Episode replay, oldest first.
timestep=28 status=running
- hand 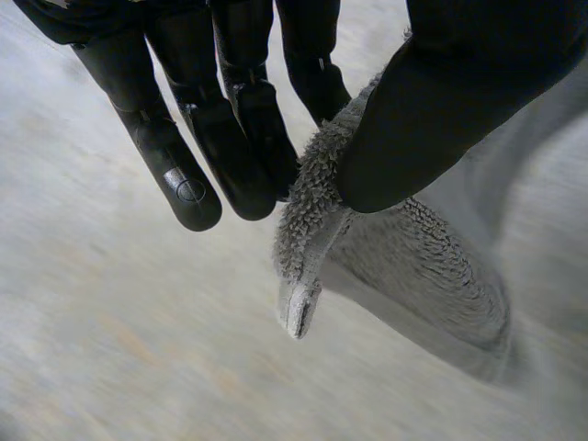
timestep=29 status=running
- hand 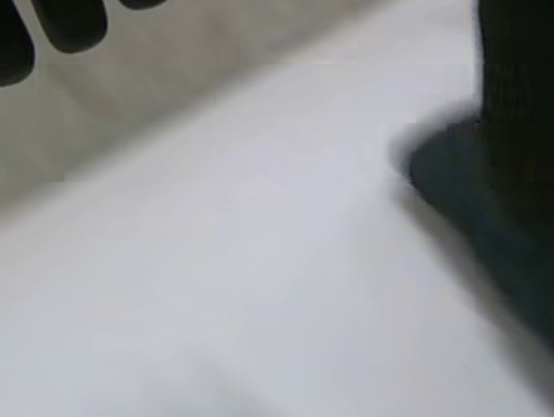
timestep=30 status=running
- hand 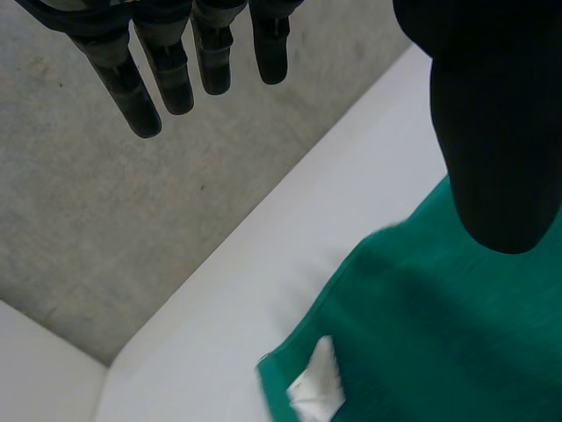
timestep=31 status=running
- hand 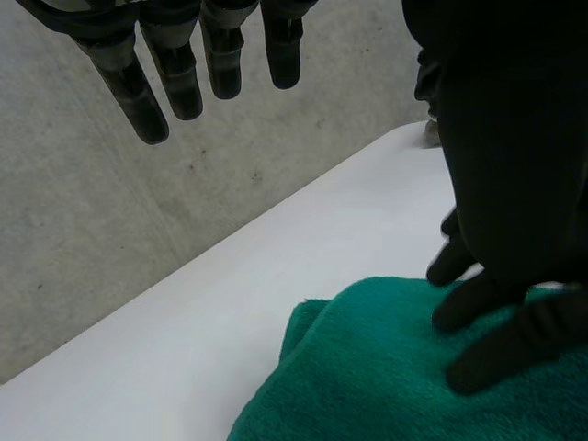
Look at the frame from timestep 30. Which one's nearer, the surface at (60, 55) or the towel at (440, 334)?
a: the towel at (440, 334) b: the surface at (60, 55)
a: the towel at (440, 334)
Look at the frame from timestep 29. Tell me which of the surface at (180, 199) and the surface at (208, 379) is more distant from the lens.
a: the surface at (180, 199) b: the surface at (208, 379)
a: the surface at (180, 199)
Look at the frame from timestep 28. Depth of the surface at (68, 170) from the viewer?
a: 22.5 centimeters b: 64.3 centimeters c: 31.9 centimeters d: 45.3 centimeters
b: 64.3 centimeters
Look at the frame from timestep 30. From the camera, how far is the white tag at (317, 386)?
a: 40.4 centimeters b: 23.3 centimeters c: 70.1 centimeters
b: 23.3 centimeters
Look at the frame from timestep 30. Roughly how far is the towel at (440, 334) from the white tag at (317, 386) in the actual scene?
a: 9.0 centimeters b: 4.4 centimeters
a: 9.0 centimeters
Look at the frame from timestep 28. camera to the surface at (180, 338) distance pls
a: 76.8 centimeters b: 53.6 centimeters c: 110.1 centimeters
b: 53.6 centimeters
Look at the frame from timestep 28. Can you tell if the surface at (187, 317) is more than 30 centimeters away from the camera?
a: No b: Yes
b: Yes
